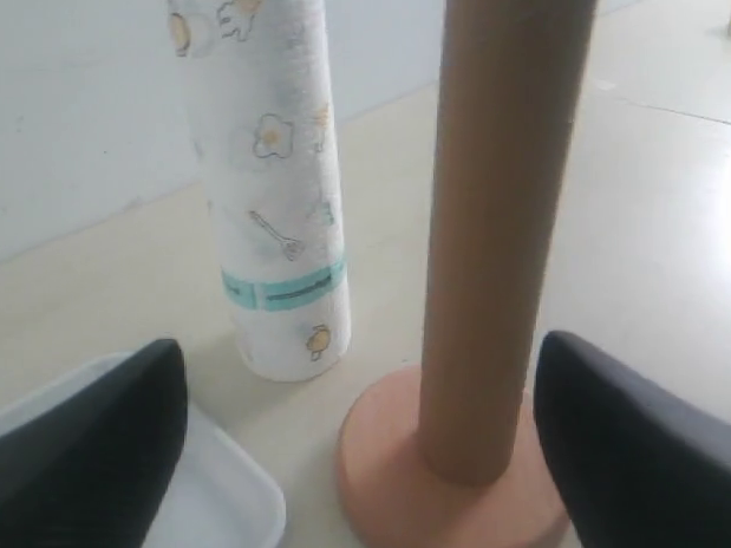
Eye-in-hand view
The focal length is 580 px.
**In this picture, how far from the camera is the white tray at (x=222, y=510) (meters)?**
0.316

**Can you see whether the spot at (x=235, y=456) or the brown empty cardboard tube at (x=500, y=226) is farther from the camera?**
spot at (x=235, y=456)

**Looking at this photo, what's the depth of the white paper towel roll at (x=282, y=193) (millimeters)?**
317

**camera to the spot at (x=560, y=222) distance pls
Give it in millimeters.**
541

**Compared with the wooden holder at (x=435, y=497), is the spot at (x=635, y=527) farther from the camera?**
no

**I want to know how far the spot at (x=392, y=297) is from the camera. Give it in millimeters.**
459

